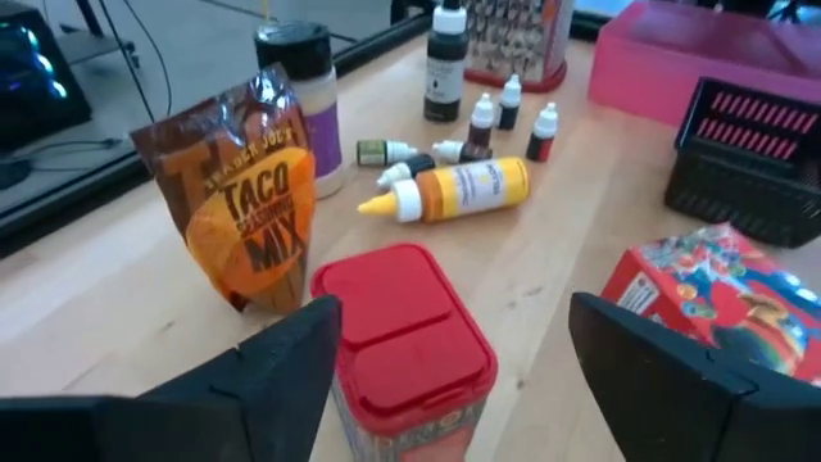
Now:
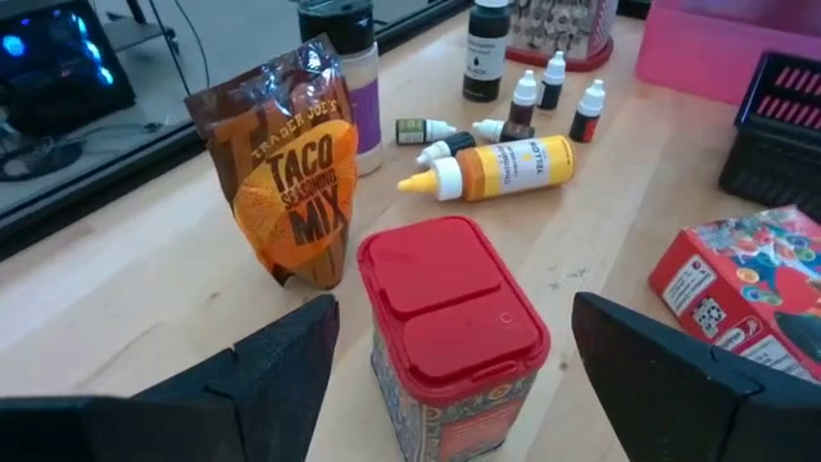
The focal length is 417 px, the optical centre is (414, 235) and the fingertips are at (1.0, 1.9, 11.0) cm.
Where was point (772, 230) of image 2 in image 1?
[709, 247]
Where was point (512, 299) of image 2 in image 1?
[461, 326]
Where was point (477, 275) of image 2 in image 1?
[428, 303]
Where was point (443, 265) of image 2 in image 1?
[393, 293]
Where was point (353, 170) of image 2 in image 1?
[311, 195]
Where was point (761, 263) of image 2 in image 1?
[698, 279]
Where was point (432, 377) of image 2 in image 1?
[383, 408]
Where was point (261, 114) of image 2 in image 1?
[212, 145]
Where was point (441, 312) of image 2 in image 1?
[392, 341]
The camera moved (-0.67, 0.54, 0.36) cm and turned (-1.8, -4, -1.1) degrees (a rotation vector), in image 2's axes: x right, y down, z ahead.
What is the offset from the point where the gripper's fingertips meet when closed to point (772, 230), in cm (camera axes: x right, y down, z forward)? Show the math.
In image 1: (709, 247)
Lens distortion: small, but there's too little parallax to triangulate reliably
Depth ≈ 20.3 cm
Right of the camera ≈ 17.7 cm
Down from the camera ≈ -0.2 cm
Offset = (right, down, depth) - fingertips = (17.7, -0.2, 20.3) - (1.0, 1.9, 11.0) = (16.7, -2.1, 9.3) cm
Between the fingers? no
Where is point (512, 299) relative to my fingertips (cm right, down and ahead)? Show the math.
In image 1: (461, 326)
Lens distortion: small
Corrected for the turn = (461, 326) rotated by (1.8, 4, 1.1) degrees = (489, 314)
Shift in x = 489 - 512 = -23 px
Pixels from centre = 489 - 414 = 75 px
Depth = (focal length · move right - pixels from centre · move ahead) / shift = (417 · (-0.67) - 75 · 0.36) / (-23) = (-279.39 - 27) / (-23) = -306.39 / (-23) = 13.3 cm
Right of the camera = (x - centre x) · depth / focal length = (512 - 414) · 13.3 / 417 = 3.1 cm
Down from the camera = (y - centre y) · depth / focal length = (299 - 235) · 13.3 / 417 = 2.0 cm
Offset = (right, down, depth) - fingertips = (3.1, 2.0, 13.3) - (1.0, 1.9, 11.0) = (2.1, 0.1, 2.3) cm
Between the fingers? no
